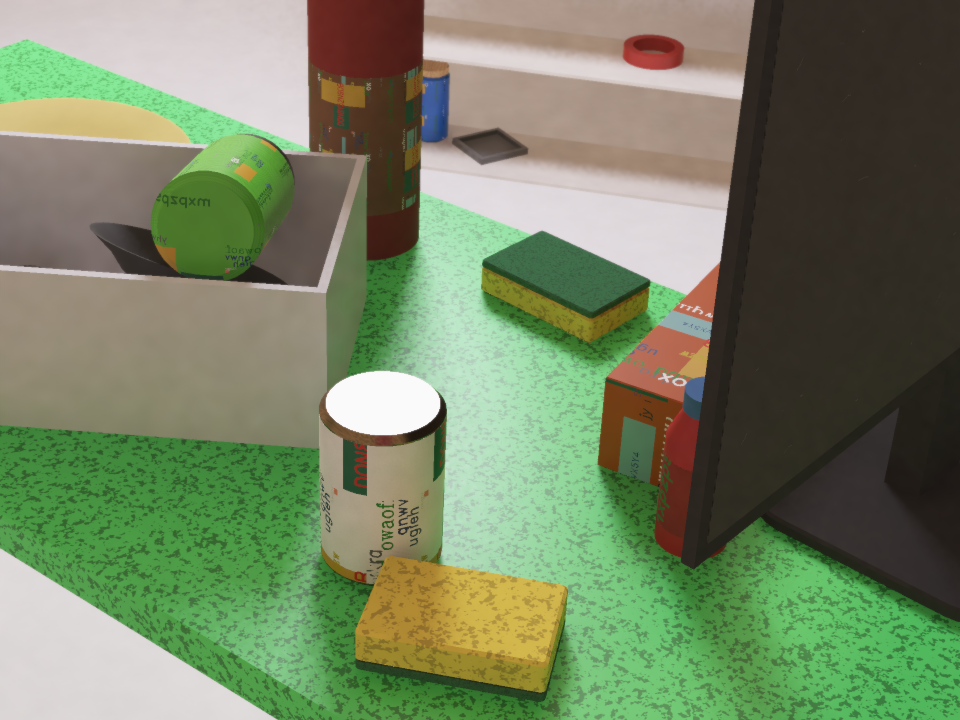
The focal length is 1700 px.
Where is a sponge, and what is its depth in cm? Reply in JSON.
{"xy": [462, 628], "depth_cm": 93.9}
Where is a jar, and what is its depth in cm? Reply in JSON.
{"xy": [223, 207], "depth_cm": 108.0}
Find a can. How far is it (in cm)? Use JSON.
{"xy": [381, 473], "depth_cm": 96.1}
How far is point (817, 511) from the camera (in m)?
1.07
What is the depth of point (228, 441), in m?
1.13
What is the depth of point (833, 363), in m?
0.87
